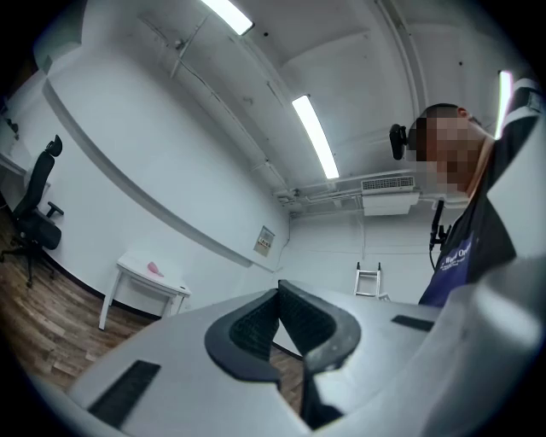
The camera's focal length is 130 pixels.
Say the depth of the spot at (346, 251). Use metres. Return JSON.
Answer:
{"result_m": 2.32}
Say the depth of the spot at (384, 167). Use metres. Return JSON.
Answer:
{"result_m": 1.91}
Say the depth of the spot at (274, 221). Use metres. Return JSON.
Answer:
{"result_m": 2.99}
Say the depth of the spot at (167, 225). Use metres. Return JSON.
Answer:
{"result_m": 1.45}
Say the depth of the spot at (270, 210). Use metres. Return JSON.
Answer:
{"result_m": 2.91}
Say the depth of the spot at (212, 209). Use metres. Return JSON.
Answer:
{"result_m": 1.85}
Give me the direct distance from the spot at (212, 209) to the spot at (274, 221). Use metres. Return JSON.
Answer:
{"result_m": 1.48}
